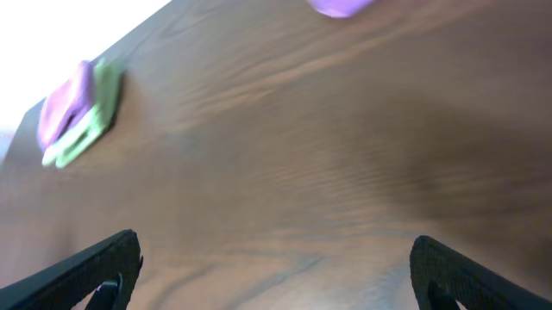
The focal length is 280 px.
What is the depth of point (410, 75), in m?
0.226
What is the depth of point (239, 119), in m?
0.320
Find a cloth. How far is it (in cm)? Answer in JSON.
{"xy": [64, 151], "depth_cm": 51.4}
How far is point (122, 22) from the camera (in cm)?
65.1
